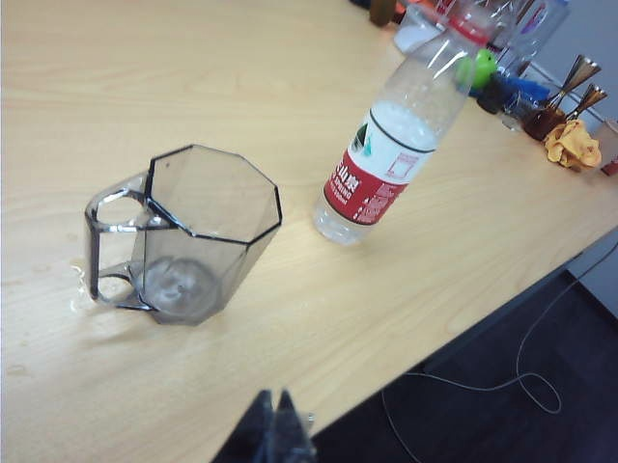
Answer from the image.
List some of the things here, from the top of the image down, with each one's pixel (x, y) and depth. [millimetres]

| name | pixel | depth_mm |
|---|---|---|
| plastic water bottle | [541, 18] | 1002 |
| clear plastic container | [420, 23] | 943 |
| green toy | [486, 62] | 931 |
| metal double jigger | [583, 68] | 923 |
| blue plastic object | [532, 91] | 951 |
| metal double jigger | [593, 95] | 960 |
| plastic water bottle | [406, 122] | 352 |
| brown glass bottle | [541, 123] | 953 |
| transparent gray mug | [208, 214] | 300 |

